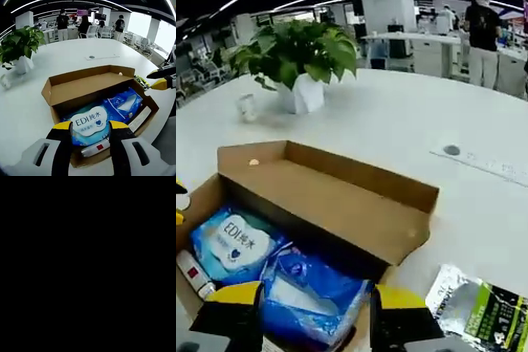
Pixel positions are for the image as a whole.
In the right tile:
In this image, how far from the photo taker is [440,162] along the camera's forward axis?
0.417 metres

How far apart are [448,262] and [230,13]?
720.1 centimetres

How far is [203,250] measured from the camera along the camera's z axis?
0.859 ft

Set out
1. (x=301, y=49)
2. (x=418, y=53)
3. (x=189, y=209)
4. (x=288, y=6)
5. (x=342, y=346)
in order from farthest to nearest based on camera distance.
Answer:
(x=288, y=6)
(x=418, y=53)
(x=301, y=49)
(x=189, y=209)
(x=342, y=346)

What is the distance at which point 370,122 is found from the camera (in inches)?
22.13

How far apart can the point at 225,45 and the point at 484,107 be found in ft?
22.015

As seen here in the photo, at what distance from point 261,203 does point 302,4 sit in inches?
271.16

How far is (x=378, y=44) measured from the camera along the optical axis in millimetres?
3622

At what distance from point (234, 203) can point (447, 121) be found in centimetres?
54.0

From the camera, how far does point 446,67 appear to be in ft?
9.062

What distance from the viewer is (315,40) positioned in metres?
0.506

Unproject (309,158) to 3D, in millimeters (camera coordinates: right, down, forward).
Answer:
(-76, -31, 394)

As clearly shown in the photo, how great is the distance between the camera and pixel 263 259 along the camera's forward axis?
237 mm

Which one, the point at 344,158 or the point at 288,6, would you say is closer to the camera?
the point at 344,158

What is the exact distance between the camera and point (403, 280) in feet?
0.807

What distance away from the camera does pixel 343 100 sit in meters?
0.719

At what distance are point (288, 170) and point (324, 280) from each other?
0.221 meters

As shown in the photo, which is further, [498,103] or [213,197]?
[498,103]

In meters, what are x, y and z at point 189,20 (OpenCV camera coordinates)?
(-4.066, -4.309, 3.621)

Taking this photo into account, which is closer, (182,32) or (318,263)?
(318,263)

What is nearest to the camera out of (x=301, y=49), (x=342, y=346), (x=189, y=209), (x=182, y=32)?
(x=342, y=346)

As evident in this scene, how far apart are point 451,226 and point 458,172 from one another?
132mm

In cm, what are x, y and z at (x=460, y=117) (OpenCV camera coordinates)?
(31.2, -16.3, 56.2)
